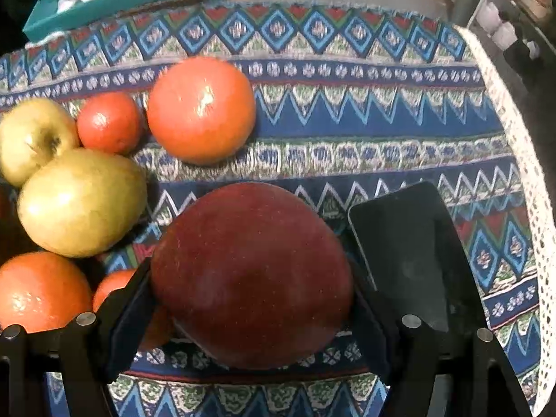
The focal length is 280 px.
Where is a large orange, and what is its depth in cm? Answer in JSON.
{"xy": [201, 110], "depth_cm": 14.3}
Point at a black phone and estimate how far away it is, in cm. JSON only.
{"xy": [411, 253], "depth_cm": 14.5}
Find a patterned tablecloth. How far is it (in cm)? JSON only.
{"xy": [352, 126], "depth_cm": 19.1}
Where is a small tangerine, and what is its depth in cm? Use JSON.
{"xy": [109, 122], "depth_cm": 15.8}
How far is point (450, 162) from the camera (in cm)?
16.9
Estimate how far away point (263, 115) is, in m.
0.197
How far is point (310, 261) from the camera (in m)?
0.082
